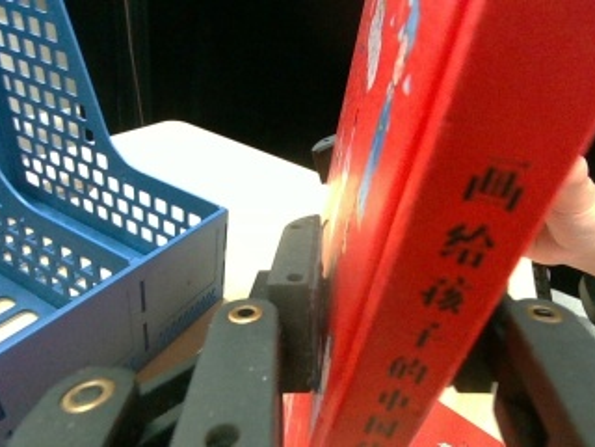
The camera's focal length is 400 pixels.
the spot at (119, 45) camera distance (millimeters):
1422
distance the spot at (216, 121) to the spot at (363, 365) (millimeters):
1737
the spot at (175, 177) depth (from camera) (millimeters):
518
depth reading for the spot at (15, 157) (millimeters):
403
Euclidean the spot at (175, 177)–the spot at (157, 187) (millimeters):
197
